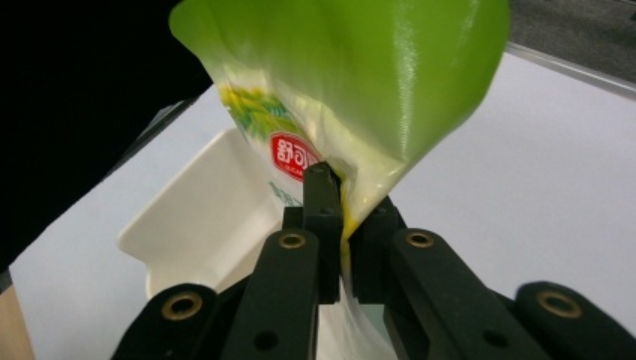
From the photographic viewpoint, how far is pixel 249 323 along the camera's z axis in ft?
0.168

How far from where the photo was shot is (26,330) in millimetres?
332

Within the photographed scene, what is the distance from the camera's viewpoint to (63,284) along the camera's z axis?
1.054 ft

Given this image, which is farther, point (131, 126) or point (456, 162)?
point (131, 126)

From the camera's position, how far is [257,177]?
0.260 m

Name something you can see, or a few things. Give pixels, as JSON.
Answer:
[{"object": "green pouch", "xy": [353, 83]}]

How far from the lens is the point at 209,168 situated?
23.3 centimetres

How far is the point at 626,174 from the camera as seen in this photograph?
0.761 ft

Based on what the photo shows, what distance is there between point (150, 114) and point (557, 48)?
1.405 meters

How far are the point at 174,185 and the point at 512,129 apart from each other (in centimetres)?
26.8

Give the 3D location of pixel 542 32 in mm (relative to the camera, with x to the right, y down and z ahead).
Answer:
(777, -510, 1118)

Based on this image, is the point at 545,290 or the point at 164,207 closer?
the point at 545,290

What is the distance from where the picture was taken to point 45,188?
1038 millimetres

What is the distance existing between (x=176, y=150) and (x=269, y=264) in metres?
0.336

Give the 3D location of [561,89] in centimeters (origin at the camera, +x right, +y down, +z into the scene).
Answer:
(20.8, -7.7, 27.5)

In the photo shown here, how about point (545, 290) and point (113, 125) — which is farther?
point (113, 125)

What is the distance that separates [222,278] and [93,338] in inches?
5.16

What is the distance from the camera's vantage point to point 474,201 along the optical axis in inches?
9.91
